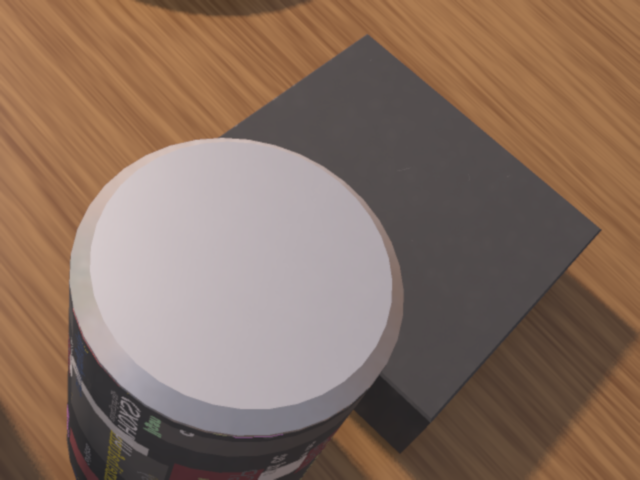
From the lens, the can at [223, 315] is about 0.188 m away.
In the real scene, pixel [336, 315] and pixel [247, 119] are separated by 0.139 m, point to point.
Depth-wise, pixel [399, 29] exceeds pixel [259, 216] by 0.202 m.
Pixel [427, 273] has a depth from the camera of 0.302 m.
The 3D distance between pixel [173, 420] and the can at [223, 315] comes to 0.024 m.
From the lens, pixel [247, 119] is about 0.317 m away.
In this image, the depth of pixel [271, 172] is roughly 0.210 m.
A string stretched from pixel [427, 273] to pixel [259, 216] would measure 0.111 m.
